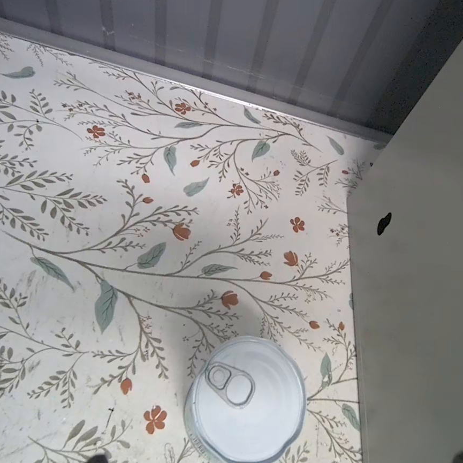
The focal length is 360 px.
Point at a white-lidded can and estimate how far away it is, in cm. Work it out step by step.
Position in the image: (245, 395)
Edge pixels: (198, 375), (298, 433)
Size in pixels = √((298 − 198)² + (433 − 375)²) = 116 px
Physical size ≈ 7.2 cm
Depth = focal length × physical size / size in pixels = 360 × 7.2 / 116 = 22.3 cm
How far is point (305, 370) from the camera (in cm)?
31.1
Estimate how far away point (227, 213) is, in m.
0.354
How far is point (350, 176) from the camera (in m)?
0.427
